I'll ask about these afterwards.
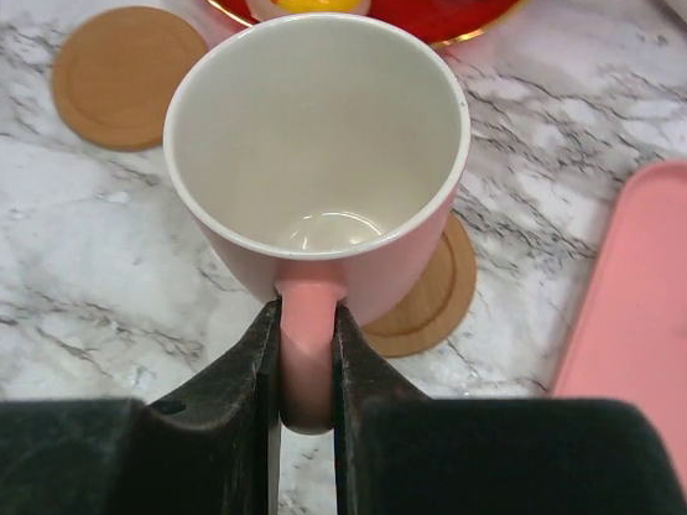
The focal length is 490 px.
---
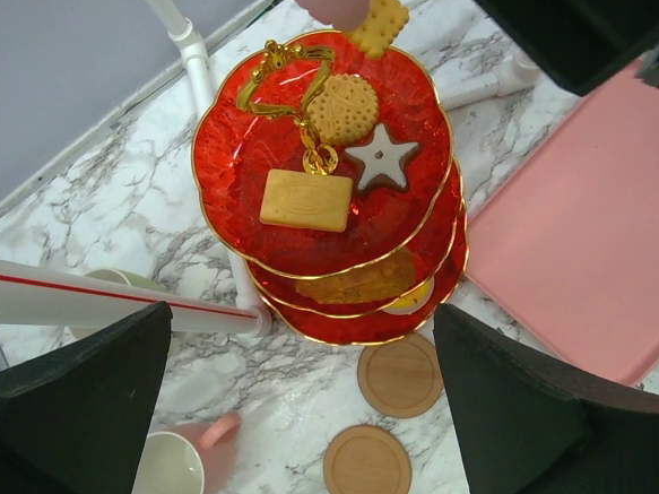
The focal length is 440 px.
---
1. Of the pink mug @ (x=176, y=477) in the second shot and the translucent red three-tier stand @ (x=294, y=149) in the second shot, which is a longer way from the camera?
The pink mug
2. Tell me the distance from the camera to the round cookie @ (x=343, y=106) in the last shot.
~28.6 centimeters
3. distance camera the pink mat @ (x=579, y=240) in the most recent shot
~46.3 centimeters
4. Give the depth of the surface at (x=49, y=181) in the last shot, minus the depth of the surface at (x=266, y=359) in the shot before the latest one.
50.6 centimeters
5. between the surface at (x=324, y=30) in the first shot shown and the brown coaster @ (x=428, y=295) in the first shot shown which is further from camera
The brown coaster @ (x=428, y=295) in the first shot shown
